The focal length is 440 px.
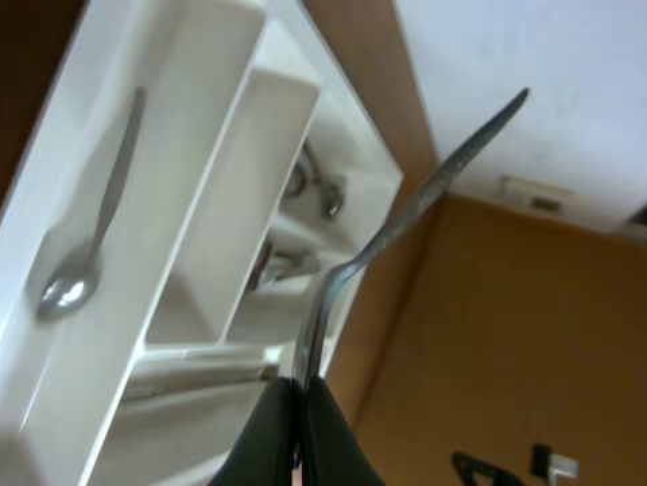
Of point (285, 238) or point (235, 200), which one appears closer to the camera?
point (235, 200)

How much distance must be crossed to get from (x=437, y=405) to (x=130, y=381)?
932 mm

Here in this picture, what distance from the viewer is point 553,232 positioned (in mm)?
1067

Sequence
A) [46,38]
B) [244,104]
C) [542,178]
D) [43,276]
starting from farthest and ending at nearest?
[542,178], [244,104], [43,276], [46,38]

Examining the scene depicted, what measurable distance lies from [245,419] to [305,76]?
0.316m

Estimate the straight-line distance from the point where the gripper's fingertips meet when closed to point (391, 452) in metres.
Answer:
1.119

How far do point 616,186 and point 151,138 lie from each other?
2.636 feet

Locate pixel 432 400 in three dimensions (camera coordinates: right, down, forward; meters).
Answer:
(0.263, 0.384, 1.081)

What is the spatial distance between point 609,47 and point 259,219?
404 millimetres

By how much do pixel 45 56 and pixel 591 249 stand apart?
1.131m

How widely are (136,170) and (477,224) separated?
1014 mm

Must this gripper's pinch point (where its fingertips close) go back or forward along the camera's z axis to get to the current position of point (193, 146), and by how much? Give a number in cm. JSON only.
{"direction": "forward", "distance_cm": 13.3}

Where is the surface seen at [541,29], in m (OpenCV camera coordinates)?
(0.221, -0.218, 0.454)

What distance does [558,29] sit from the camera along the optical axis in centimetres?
44.7

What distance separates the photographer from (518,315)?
1059mm

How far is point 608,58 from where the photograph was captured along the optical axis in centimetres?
46.5

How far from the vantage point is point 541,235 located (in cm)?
107.3

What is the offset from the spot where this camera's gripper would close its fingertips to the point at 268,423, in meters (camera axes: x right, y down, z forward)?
(-0.003, -0.005, -0.024)

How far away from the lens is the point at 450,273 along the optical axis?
1.119 m

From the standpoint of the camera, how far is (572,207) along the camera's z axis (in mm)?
944

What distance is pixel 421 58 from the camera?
0.579m

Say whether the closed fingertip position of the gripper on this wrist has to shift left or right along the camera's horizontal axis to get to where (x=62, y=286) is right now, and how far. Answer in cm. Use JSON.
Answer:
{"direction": "left", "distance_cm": 13.1}

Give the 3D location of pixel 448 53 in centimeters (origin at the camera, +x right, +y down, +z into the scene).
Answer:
(15.3, -23.4, 54.7)

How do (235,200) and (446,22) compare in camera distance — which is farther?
(446,22)

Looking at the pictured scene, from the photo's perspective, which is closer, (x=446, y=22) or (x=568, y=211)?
(x=446, y=22)

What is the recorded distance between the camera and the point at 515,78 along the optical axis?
553 mm

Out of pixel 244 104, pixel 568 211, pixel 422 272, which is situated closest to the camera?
pixel 244 104
